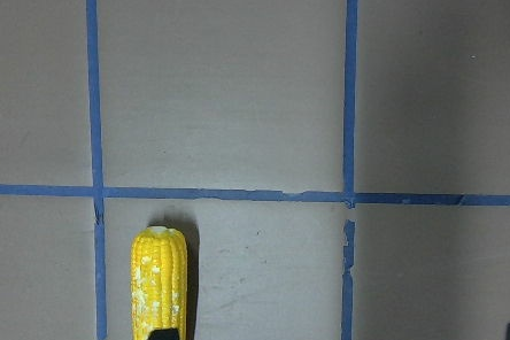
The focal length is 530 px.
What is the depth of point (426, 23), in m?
0.48
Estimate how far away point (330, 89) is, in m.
0.49
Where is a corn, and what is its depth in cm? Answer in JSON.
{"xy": [160, 248], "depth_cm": 46.6}
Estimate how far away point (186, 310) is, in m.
0.52
